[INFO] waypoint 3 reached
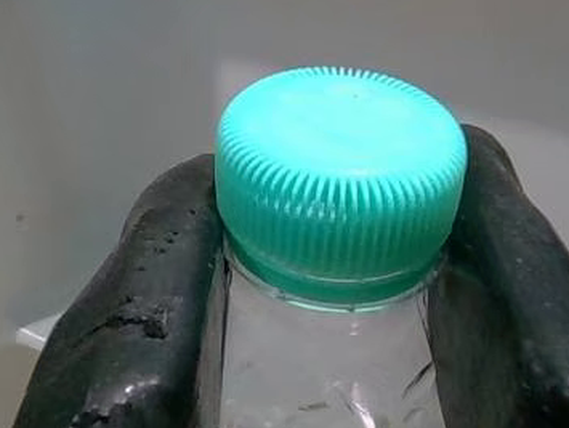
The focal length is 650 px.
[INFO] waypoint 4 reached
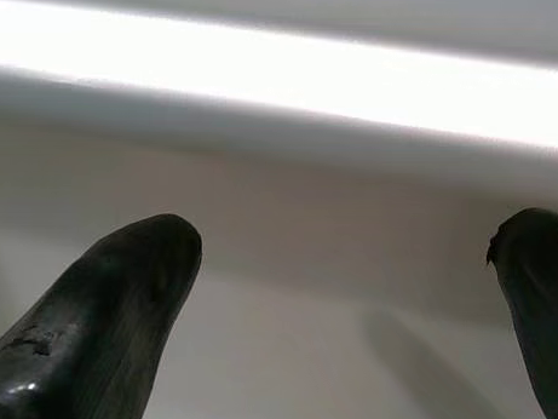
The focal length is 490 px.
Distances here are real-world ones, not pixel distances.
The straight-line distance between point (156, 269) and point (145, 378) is 17 millimeters.
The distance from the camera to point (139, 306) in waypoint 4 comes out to 72 millimeters.
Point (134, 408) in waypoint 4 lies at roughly 74 millimeters from the camera.
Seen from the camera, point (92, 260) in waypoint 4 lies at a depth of 73 millimeters.
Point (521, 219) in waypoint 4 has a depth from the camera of 88 millimeters.
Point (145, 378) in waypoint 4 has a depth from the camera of 78 millimeters.
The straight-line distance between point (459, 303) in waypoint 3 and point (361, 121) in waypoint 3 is 23 millimeters.
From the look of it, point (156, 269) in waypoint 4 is 80 millimeters from the camera.
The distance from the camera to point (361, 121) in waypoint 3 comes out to 76 millimeters.
